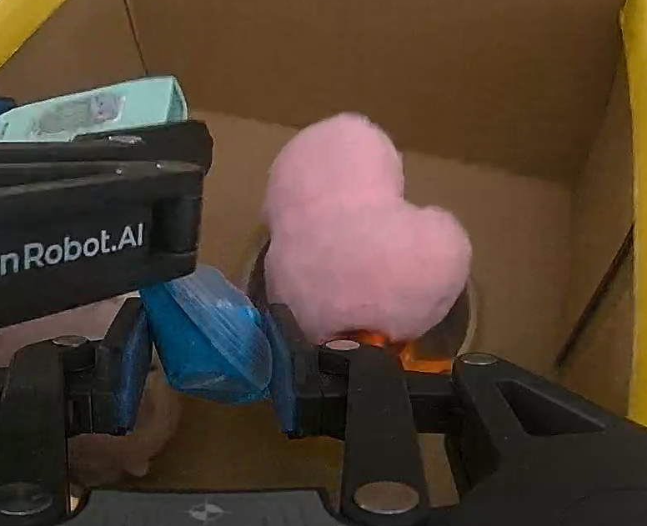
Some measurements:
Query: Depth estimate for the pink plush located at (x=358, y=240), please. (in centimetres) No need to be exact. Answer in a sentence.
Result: The estimated depth of the pink plush located at (x=358, y=240) from the camera is 18 centimetres.
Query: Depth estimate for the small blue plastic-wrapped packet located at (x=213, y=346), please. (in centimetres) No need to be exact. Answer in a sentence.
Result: The estimated depth of the small blue plastic-wrapped packet located at (x=213, y=346) from the camera is 12 centimetres.
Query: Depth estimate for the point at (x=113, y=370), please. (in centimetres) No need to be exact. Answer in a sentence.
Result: The estimated depth of the point at (x=113, y=370) from the camera is 10 centimetres.
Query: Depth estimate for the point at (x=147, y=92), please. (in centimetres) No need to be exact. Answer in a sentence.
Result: The estimated depth of the point at (x=147, y=92) from the camera is 17 centimetres.
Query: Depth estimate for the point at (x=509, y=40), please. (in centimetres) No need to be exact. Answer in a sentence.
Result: The estimated depth of the point at (x=509, y=40) from the camera is 23 centimetres.
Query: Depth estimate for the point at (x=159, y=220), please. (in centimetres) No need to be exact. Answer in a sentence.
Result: The estimated depth of the point at (x=159, y=220) from the camera is 10 centimetres.
